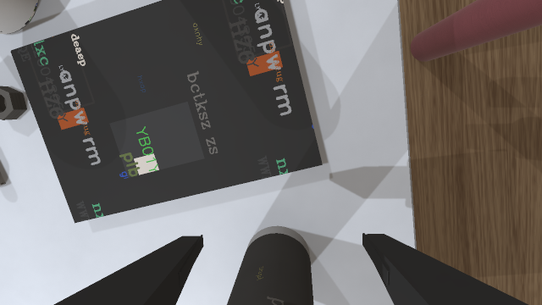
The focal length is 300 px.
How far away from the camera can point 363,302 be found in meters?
0.269

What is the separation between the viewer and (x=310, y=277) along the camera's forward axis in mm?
219

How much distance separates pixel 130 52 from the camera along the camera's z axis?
9.43 inches

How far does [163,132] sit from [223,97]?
5.9cm

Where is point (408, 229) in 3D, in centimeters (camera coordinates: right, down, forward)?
(11.8, 6.6, 25.4)

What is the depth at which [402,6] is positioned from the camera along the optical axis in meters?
0.894

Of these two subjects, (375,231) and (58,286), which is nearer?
(375,231)

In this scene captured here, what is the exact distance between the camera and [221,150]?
9.69 inches

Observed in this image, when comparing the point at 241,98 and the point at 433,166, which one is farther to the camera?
the point at 433,166

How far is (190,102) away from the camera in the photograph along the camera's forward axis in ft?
0.794

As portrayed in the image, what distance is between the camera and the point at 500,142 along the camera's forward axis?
3.061ft

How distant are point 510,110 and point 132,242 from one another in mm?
1098

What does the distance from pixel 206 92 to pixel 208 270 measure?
164mm

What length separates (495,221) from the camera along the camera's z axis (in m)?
0.975

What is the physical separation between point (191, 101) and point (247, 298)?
153mm

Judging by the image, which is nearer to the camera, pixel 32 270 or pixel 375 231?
pixel 375 231

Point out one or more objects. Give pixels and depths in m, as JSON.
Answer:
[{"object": "nut", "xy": [13, 103], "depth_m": 0.255}, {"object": "book", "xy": [169, 102], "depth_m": 0.244}]

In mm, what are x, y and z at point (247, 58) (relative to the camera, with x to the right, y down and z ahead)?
(-18, -74, 232)
